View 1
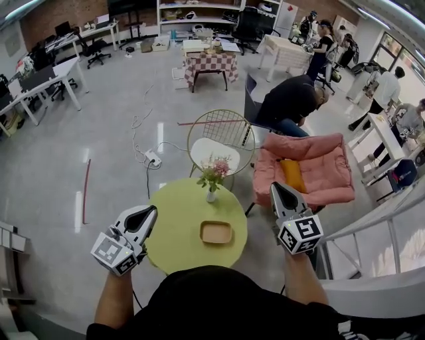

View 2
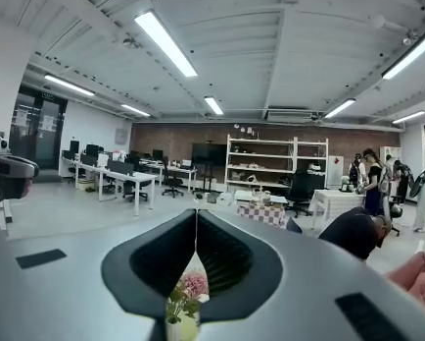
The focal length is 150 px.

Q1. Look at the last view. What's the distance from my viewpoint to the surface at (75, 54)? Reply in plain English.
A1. Relative to the camera, the surface at (75, 54) sits at a depth of 1.49 meters.

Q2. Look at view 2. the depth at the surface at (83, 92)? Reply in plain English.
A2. Along the camera's viewing axis, the surface at (83, 92) is 2.28 meters out.

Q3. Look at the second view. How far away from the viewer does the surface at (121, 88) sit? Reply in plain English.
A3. The surface at (121, 88) has a depth from the camera of 3.10 meters.

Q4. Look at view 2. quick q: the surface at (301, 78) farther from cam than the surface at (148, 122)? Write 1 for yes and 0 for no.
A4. 0

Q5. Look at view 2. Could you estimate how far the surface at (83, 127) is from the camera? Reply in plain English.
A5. The picture puts the surface at (83, 127) at a depth of 3.93 meters.

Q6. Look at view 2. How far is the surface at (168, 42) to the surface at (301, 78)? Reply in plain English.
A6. From the surface at (168, 42) to the surface at (301, 78) it is 2.56 meters.

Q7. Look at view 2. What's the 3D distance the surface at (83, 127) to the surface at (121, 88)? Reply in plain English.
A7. A string stretched from the surface at (83, 127) to the surface at (121, 88) would measure 2.39 meters.

